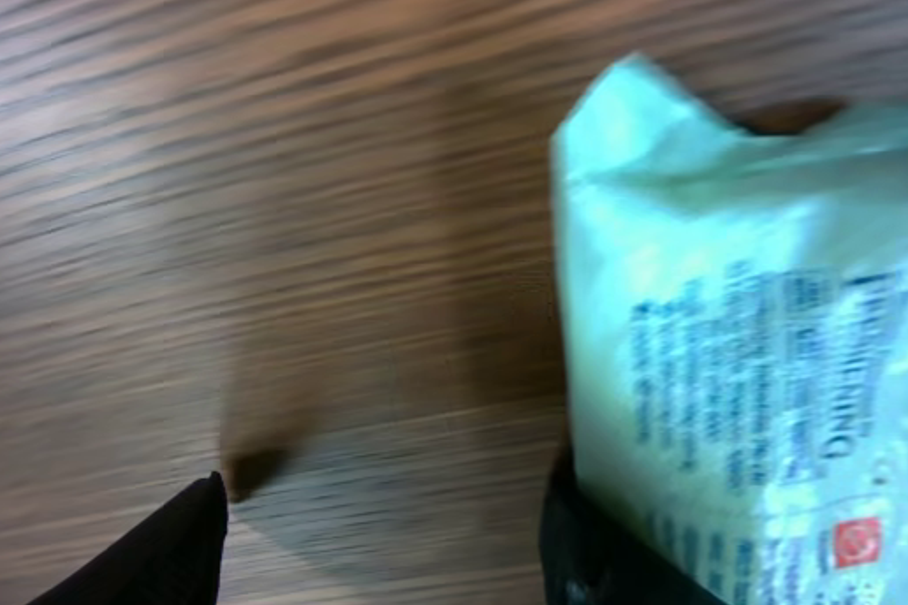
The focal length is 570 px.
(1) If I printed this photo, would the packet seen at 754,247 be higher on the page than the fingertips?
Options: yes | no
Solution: yes
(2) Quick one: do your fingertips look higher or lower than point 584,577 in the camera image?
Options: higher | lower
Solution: higher
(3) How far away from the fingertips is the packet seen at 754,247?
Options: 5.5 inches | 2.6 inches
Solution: 2.6 inches
